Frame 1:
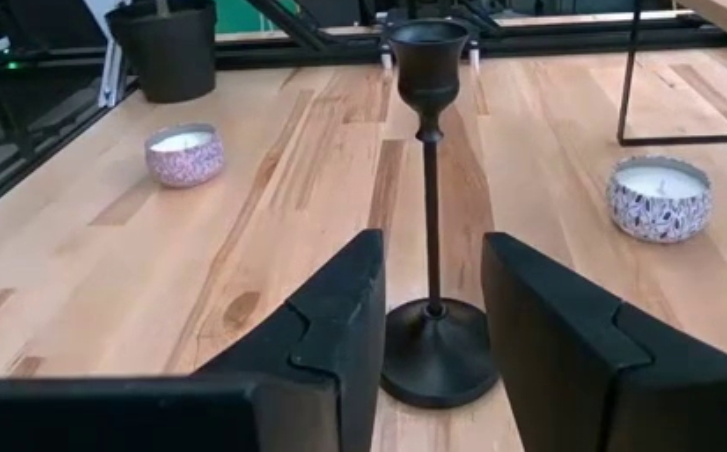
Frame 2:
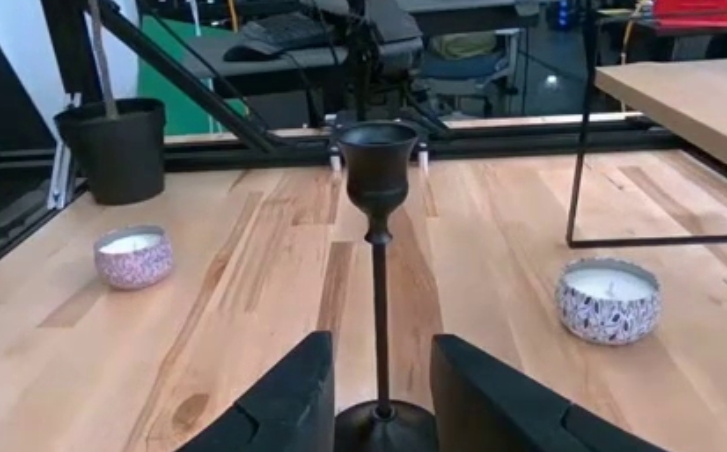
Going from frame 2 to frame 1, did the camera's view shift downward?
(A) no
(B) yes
(B)
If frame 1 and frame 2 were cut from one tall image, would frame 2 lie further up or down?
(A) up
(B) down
(A)
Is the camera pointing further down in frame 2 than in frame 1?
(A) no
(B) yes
(A)
